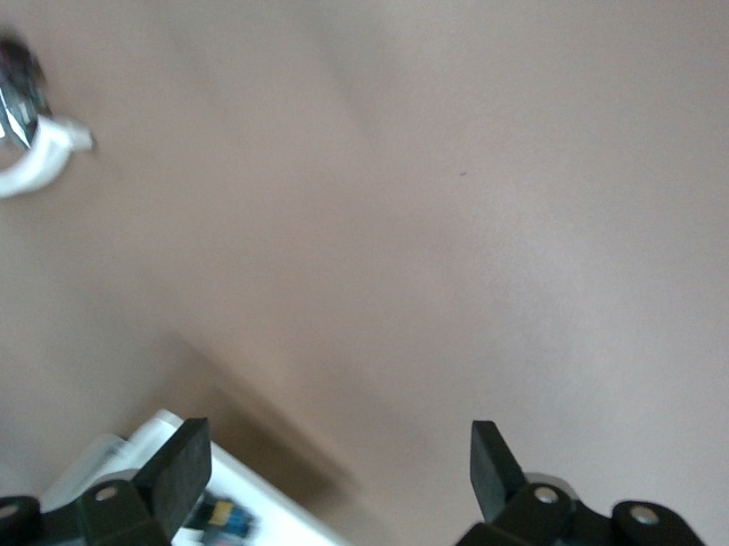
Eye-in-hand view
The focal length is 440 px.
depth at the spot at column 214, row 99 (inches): 13.3
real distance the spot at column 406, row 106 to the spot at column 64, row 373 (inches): 17.6
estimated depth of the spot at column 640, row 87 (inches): 11.6
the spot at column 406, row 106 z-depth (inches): 12.6
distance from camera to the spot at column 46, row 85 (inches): 13.8
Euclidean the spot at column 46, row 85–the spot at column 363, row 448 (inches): 16.9
